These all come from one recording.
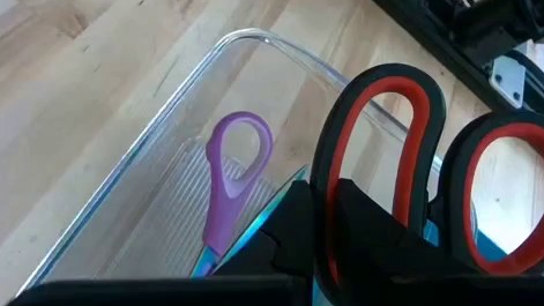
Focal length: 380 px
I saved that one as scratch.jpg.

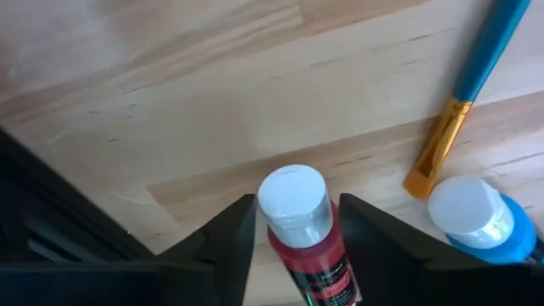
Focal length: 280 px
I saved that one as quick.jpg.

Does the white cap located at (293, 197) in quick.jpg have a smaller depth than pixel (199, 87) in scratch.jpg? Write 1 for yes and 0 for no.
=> 1
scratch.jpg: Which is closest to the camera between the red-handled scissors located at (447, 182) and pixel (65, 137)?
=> the red-handled scissors located at (447, 182)
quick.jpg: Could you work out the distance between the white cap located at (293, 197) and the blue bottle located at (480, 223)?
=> around 7.8 centimeters
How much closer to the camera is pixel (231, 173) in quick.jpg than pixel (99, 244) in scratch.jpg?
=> 7.9 centimeters
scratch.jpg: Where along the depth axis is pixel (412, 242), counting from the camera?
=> around 6.9 centimeters
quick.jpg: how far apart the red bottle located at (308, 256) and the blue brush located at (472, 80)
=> around 8.5 centimeters
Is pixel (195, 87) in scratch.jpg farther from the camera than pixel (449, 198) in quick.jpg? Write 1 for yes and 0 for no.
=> 1
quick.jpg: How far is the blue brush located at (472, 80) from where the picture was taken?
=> around 9.0 centimeters
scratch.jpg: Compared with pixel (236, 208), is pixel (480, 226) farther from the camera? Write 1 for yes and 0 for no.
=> 1
